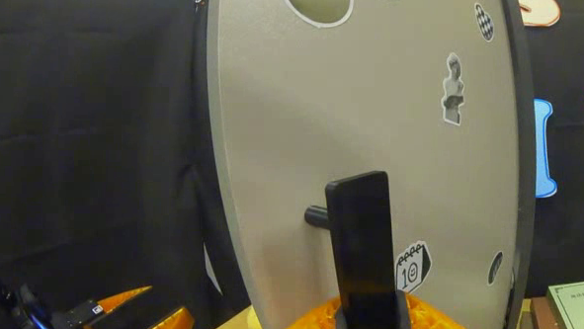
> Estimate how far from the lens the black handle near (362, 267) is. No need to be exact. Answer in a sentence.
The black handle near (362, 267) appears at a camera distance of 116 mm.
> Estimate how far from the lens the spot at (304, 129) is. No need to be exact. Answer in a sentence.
The spot at (304, 129) appears at a camera distance of 140 mm.
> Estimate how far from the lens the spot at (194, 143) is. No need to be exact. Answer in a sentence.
The spot at (194, 143) appears at a camera distance of 1059 mm.
